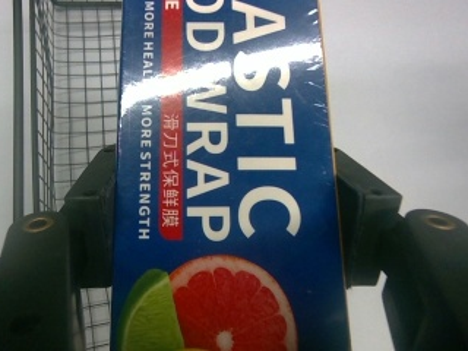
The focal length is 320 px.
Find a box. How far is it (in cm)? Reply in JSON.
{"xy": [228, 280], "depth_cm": 6.0}
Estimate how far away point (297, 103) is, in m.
0.069
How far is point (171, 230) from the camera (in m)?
0.062
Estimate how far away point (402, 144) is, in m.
0.306
